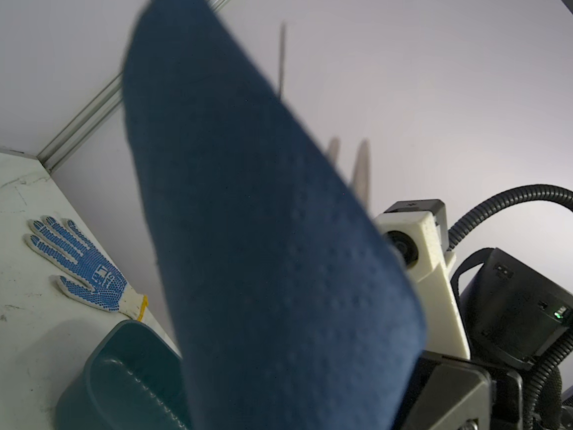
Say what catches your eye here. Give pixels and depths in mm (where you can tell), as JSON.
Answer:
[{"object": "blue-dotted glove", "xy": [84, 266], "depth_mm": 550}, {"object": "napkin", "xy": [269, 291]}, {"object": "dark teal tray", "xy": [104, 369], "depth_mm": 443}]

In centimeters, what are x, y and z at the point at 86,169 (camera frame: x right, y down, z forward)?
(-42.5, -9.0, 71.2)

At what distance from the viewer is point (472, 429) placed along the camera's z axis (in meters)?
0.144

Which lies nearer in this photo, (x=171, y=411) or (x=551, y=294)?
(x=551, y=294)

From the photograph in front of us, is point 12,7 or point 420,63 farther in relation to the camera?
point 420,63

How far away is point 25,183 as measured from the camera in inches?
22.42

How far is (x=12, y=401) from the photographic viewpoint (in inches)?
13.06

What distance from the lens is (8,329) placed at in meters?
0.377

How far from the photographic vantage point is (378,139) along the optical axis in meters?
0.680

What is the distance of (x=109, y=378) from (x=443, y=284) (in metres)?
0.456

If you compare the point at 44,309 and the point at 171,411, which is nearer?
the point at 44,309

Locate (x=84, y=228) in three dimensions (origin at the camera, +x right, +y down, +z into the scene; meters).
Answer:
(-0.382, 0.024, 0.629)

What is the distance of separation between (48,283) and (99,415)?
0.228 metres

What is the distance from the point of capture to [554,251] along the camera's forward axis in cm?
65.7

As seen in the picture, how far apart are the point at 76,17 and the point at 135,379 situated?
1.722 feet

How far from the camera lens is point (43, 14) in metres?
0.488

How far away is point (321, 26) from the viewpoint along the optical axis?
0.683 meters

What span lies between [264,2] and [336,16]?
0.148 metres
